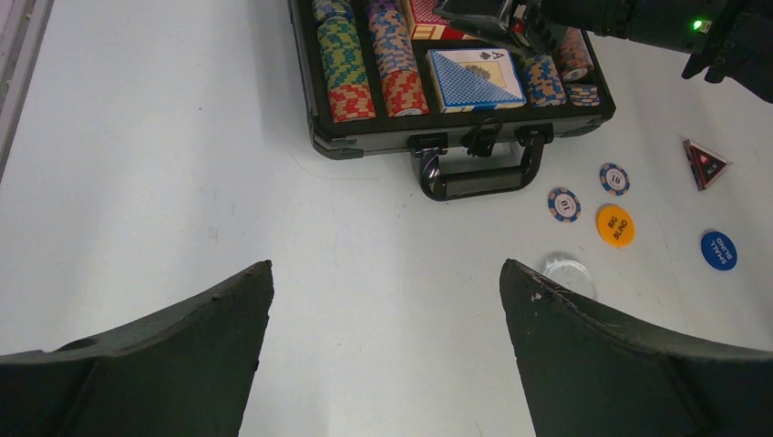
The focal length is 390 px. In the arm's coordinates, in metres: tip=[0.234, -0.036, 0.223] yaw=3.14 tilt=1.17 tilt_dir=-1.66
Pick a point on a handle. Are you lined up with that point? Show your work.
Handle: pixel (479, 173)
Going straight down, the gripper lands at: (337, 308)
Offset right in the picture ≈ 0.139 m
Offset up in the picture ≈ 0.136 m
Picture right, in the arm's axes = (cos(yaw), sin(yaw)) = (cos(3.14), sin(3.14)) = (-1.000, 0.002)
Picture up, in the arm's axes = (-sin(yaw), cos(yaw)) = (-0.002, -1.000)
Move = offset right × picture right + offset up × picture up = 0.139 × (-1.000, 0.002) + 0.136 × (-0.002, -1.000) = (-0.139, -0.136) m
New position = tip + move = (0.234, -0.036) + (-0.139, -0.136) = (0.095, -0.172) m
Length of the move = √((-0.139)² + (-0.136)²) = 0.194 m
Lined up (within 0.02 m)? 0.194 ≥ 0.02, so no
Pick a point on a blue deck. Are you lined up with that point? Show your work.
Blue deck: pixel (474, 80)
Going straight down, the gripper lands at: (337, 308)
Offset right in the picture ≈ 0.122 m
Offset up in the picture ≈ 0.216 m
Picture right, in the arm's axes = (cos(yaw), sin(yaw)) = (cos(3.14), sin(3.14)) = (-1.000, 0.002)
Picture up, in the arm's axes = (-sin(yaw), cos(yaw)) = (-0.002, -1.000)
Move = offset right × picture right + offset up × picture up = 0.122 × (-1.000, 0.002) + 0.216 × (-0.002, -1.000) = (-0.122, -0.216) m
New position = tip + move = (0.234, -0.036) + (-0.122, -0.216) = (0.112, -0.252) m
Length of the move = √((-0.122)² + (-0.216)²) = 0.248 m
Lined up (within 0.02 m)? 0.248 ≥ 0.02, so no
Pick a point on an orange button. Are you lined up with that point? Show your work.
Orange button: pixel (616, 225)
Going straight down, the gripper lands at: (337, 308)
Offset right in the picture ≈ 0.320 m
Offset up in the picture ≈ 0.098 m
Picture right, in the arm's axes = (cos(yaw), sin(yaw)) = (cos(3.14), sin(3.14)) = (-1.000, 0.002)
Picture up, in the arm's axes = (-sin(yaw), cos(yaw)) = (-0.002, -1.000)
Move = offset right × picture right + offset up × picture up = 0.320 × (-1.000, 0.002) + 0.098 × (-0.002, -1.000) = (-0.320, -0.097) m
New position = tip + move = (0.234, -0.036) + (-0.320, -0.097) = (-0.086, -0.133) m
Length of the move = √((-0.320)² + (-0.097)²) = 0.334 m
Lined up (within 0.02 m)? 0.334 ≥ 0.02, so no
